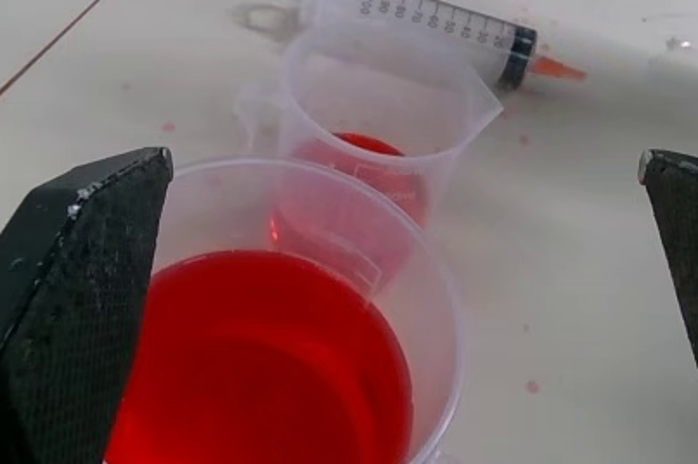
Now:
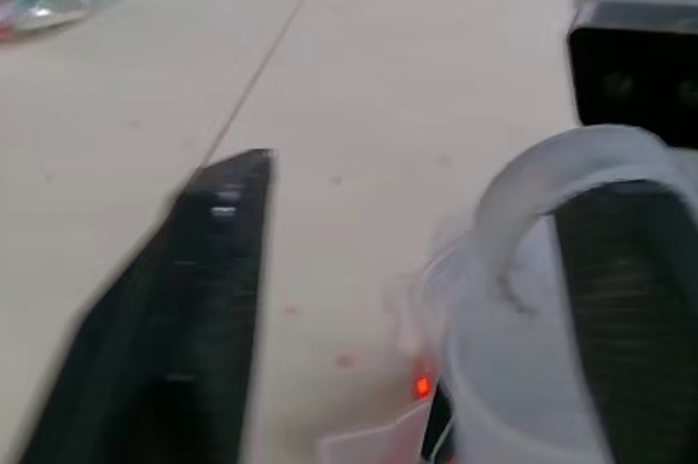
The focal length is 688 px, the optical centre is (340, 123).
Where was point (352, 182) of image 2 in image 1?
[264, 23]
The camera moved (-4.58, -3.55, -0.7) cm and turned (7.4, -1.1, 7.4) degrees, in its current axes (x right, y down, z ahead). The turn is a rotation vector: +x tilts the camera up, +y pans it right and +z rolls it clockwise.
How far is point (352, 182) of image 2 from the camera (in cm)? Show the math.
Same point in image 1: (264, 23)
Lens distortion: small
Corrected for the turn = (264, 23) rotated by (-7.4, 1.1, -7.4) degrees = (272, 122)
Shift in x = 272 - 352 = -80 px
Pixels from centre = 272 - 340 = -68 px
Depth = (focal length * move right - pixels from centre * move ahead) / shift = (688 * (-4.58) - (-68) * (-0.7)) / (-80) = (-3151.04 - 47.6) / (-80) = -3198.64 / (-80) = 40.0 cm
